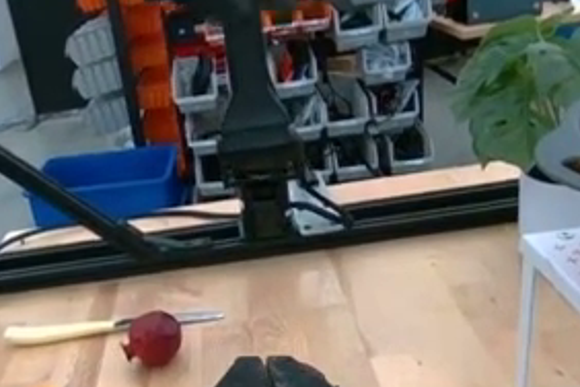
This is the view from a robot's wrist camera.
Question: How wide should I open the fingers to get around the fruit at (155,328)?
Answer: ~4.7cm.

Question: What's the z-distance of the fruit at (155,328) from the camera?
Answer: ~57.8cm.

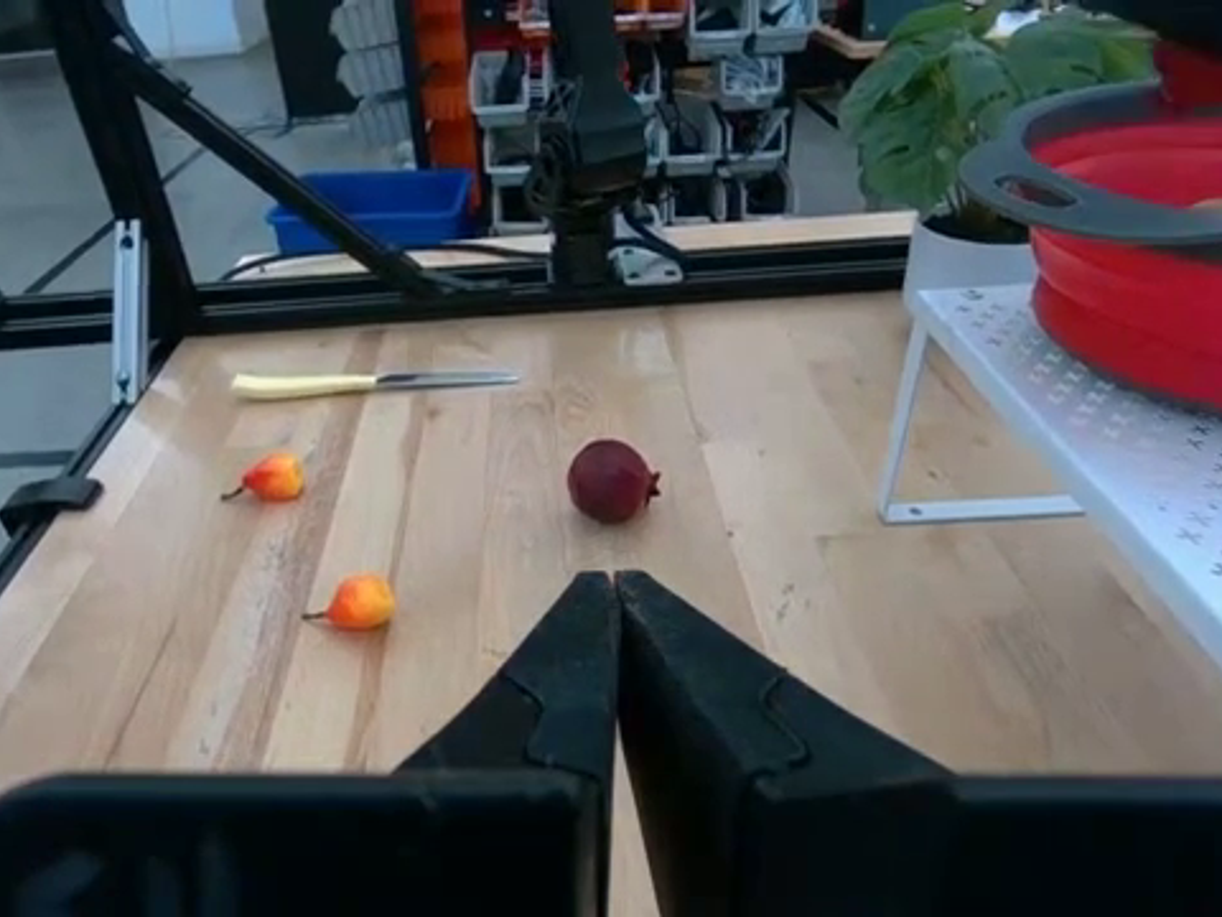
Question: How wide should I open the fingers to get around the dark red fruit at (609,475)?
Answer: ~4.8cm.

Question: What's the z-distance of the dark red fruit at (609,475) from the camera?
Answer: ~46.4cm.

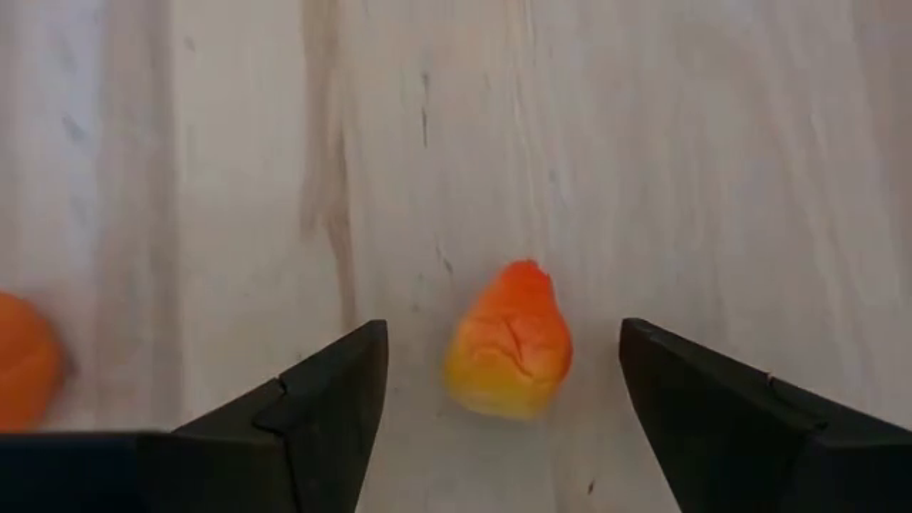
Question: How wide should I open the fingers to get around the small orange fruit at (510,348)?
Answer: ~2.4cm.

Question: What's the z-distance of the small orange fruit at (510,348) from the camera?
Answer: ~9.1cm.

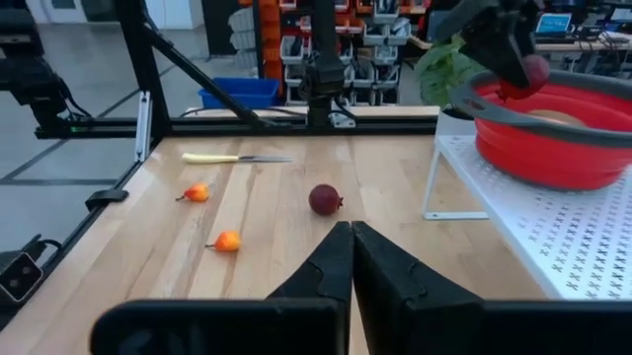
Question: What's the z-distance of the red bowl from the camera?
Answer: ~28.4cm.

